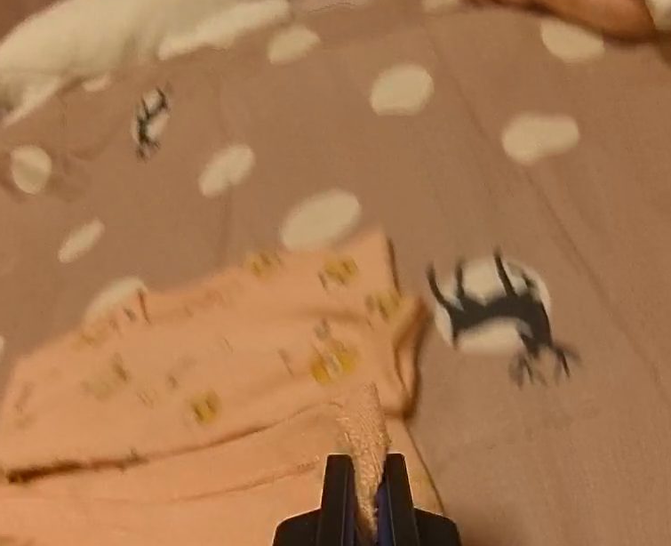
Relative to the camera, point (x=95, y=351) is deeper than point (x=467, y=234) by 5.7 cm.
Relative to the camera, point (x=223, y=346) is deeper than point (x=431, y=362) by 7.1 cm.
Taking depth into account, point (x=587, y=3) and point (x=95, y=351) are 56.4 cm apart.
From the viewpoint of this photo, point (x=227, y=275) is 42.6 cm away.
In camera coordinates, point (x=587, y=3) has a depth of 46.8 cm.
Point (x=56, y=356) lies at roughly 43.4 cm from the camera.
